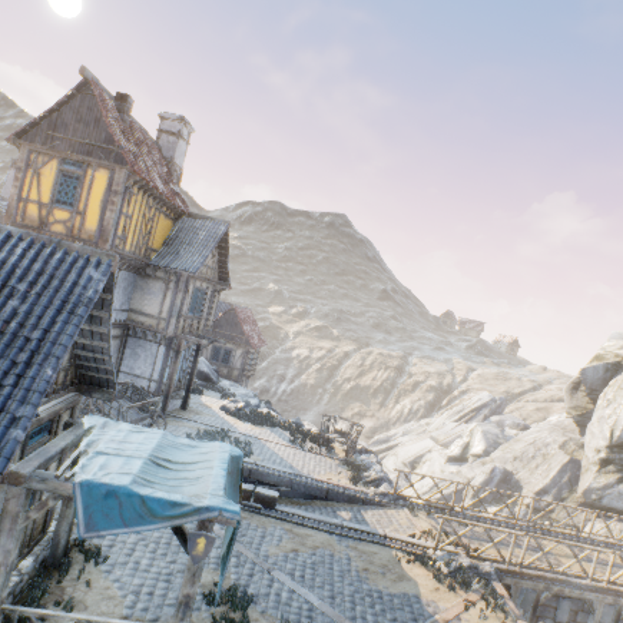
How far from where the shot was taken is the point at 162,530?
1157 centimetres

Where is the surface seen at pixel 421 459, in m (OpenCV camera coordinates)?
(11.48, 15.49, 46.96)

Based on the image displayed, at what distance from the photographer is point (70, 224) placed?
17186mm

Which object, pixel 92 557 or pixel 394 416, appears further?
pixel 394 416

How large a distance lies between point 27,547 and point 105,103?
15340mm

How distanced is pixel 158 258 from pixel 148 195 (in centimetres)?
304

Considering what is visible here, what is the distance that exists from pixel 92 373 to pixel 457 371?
2927 inches

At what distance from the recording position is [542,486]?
112 ft

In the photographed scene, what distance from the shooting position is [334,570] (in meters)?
11.7

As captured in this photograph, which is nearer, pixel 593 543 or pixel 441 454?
pixel 593 543

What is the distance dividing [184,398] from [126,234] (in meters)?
9.67

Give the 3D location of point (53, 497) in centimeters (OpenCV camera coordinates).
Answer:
(-379, 275, 658)

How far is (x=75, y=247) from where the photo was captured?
311 inches

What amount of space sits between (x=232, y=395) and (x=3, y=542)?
75.8 feet

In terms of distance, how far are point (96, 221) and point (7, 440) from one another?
1306 centimetres

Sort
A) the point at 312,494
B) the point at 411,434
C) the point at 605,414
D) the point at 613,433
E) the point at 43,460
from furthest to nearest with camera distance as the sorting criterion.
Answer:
the point at 411,434 > the point at 605,414 > the point at 613,433 > the point at 312,494 > the point at 43,460

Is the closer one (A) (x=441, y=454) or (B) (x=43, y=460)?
(B) (x=43, y=460)

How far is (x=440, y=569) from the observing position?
13.0m

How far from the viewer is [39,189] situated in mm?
17254

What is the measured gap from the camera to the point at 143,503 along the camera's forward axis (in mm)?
6631

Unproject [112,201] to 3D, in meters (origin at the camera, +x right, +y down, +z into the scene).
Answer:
(-7.36, -4.02, 17.17)

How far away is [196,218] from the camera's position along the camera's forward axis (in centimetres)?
2332

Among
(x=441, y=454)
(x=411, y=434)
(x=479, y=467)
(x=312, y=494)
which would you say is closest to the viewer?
(x=312, y=494)
